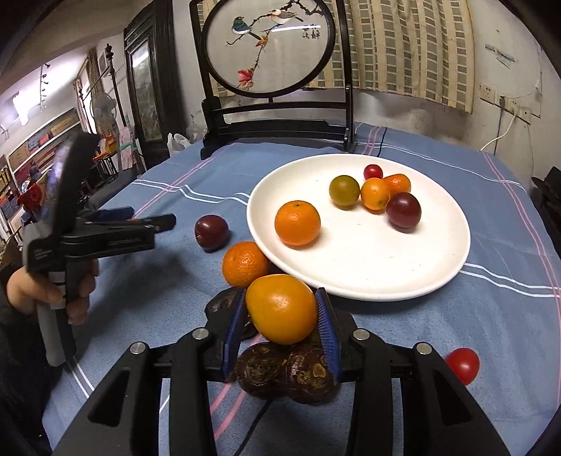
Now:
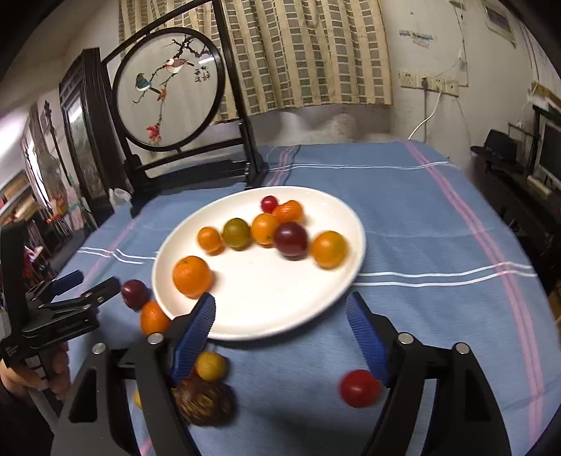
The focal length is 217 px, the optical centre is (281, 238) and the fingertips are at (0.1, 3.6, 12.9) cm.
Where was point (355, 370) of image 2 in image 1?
[465, 348]
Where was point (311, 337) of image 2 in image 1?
[420, 311]
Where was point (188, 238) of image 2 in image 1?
[283, 186]
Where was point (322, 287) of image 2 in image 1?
[431, 266]
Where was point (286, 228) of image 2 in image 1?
[404, 197]
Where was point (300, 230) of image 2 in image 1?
[416, 203]
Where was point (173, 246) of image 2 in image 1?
[268, 189]
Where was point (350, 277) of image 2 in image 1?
[462, 262]
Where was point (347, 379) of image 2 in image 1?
[458, 355]
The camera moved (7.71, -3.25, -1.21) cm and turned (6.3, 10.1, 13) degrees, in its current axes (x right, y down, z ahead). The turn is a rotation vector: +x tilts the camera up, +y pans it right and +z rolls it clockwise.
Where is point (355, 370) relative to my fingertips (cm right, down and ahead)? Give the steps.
Match in image 1: (465, 348)
Lens distortion: too large to triangulate
Depth by eye: about 12.8 cm
Right of the camera: about 5.3 cm
Down from the camera: about 9.5 cm
From the fingertips = (right, down, depth) - fingertips = (5.3, 9.5, 12.8) - (0.1, 3.6, 12.9) = (5.2, 5.9, -0.1) cm
Would closing now pinch that exact spot? no
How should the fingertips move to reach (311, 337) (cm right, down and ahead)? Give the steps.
Match in image 1: (420, 311)
Lens distortion: too large to triangulate
Depth by eye: about 17.4 cm
Right of the camera: about 2.6 cm
Down from the camera: about 8.6 cm
From the fingertips = (right, down, depth) - fingertips = (2.6, 8.6, 17.4) - (0.1, 3.6, 12.9) = (2.5, 5.0, 4.5) cm
Would closing now pinch that exact spot? no
